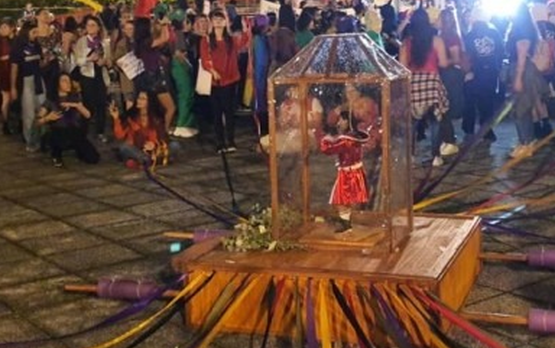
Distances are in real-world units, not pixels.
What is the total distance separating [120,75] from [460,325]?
8.48m

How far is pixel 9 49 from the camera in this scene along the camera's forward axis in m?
13.5

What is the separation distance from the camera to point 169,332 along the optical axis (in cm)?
534

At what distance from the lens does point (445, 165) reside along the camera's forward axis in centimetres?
1005

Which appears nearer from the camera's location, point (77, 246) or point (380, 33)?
point (77, 246)

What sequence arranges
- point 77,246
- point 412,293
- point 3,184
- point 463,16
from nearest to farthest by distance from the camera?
1. point 412,293
2. point 77,246
3. point 3,184
4. point 463,16

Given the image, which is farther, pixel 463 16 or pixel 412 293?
pixel 463 16

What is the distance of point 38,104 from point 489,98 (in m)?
6.13

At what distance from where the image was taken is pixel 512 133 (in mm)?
11998

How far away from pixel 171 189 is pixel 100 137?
154 inches

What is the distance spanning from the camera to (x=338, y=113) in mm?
5666

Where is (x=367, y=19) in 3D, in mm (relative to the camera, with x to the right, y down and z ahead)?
(1279, -2187, 12458)

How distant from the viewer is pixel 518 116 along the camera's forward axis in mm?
10390

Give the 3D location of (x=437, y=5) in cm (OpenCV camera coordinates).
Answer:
(384, -407, 2105)

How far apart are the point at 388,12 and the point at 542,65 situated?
185 inches

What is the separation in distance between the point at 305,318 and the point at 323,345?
39cm

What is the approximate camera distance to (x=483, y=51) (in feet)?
37.5

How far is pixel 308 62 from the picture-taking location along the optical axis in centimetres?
541

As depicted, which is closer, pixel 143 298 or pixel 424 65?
pixel 143 298

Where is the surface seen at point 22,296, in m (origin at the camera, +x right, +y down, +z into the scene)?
(-1.71, 0.83, 6.15)

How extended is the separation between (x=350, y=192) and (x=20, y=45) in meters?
7.67

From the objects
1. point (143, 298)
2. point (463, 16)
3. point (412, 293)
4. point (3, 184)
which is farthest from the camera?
point (463, 16)

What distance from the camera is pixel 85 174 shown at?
1045 cm
